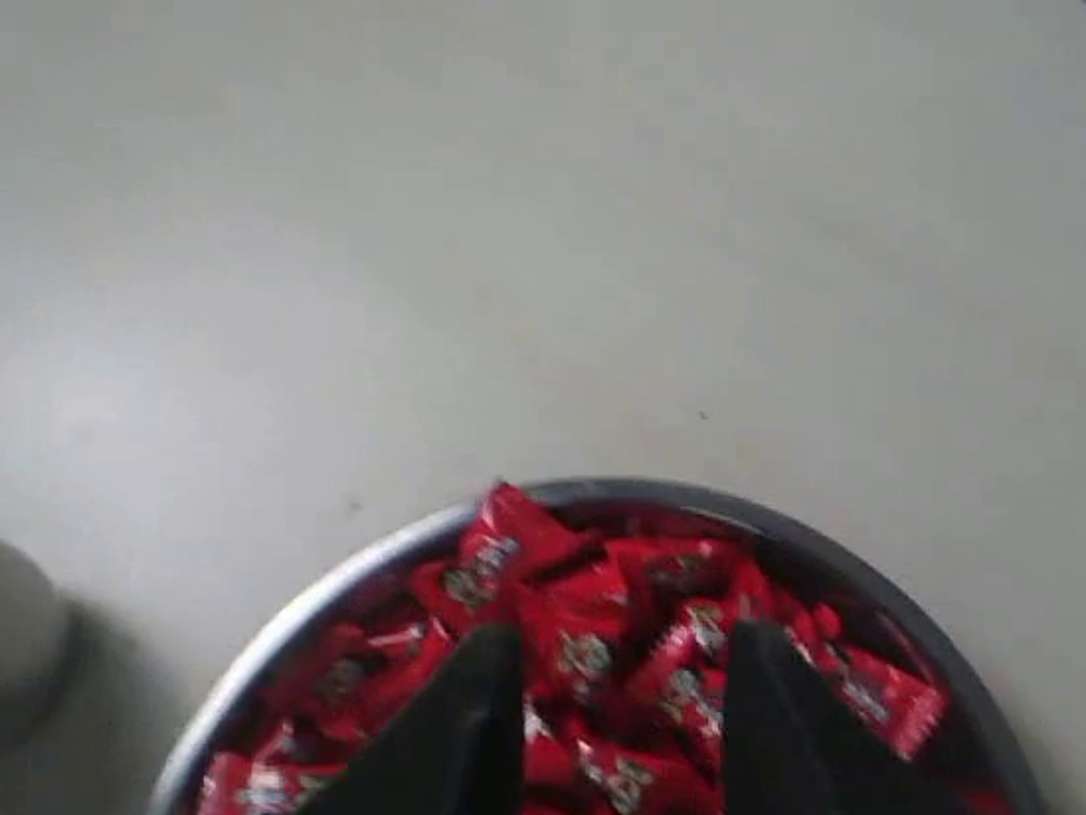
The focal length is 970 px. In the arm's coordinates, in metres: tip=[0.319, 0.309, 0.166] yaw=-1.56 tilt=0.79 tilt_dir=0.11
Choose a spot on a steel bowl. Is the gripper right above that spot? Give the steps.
Steel bowl: at (794, 552)
Going straight down, the gripper lands at: (672, 793)
Error right in the image ≈ 0.035 m
Error up in the image ≈ 0.064 m
Image right, in the arm's axes = (cos(yaw), sin(yaw)) = (cos(-1.56), sin(-1.56)) = (0.011, -1.000)
Image up, in the arm's axes = (-sin(yaw), cos(yaw)) = (1.000, 0.011)
Move = error right × image right + error up × image up = 0.035 × (0.011, -1.000) + 0.064 × (1.000, 0.011) = (0.064, -0.034) m
Goal = tip + move = (0.319, 0.309) + (0.064, -0.034) = (0.383, 0.275) m
Length of the move = √(0.064² + (-0.034)²) = 0.072 m
Lined up (within 0.02 m)? 0.072 ≥ 0.02, so no
